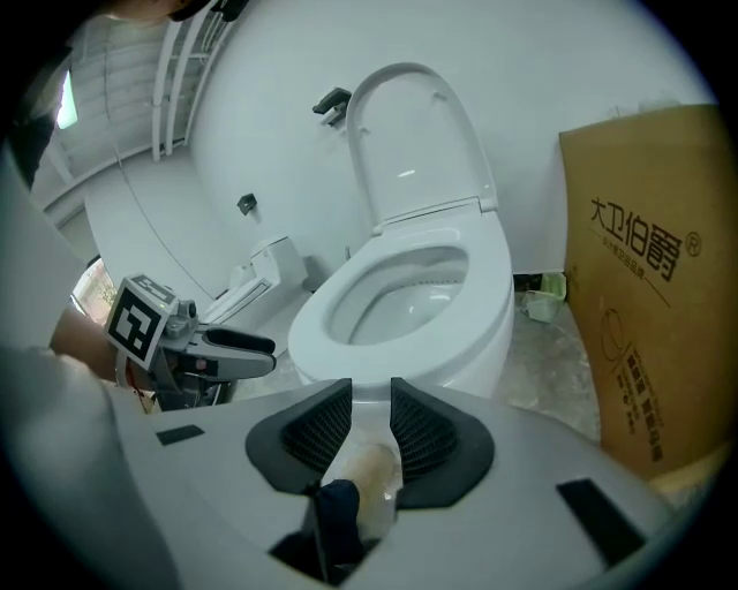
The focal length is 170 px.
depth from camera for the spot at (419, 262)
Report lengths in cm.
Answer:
44.3 cm
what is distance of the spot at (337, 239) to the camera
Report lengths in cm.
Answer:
105.3 cm
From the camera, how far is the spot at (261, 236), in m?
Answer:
1.443 m
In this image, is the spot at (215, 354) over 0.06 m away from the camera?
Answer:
yes
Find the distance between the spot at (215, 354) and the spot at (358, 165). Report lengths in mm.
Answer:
619 mm
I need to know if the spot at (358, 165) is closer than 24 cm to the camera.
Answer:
no
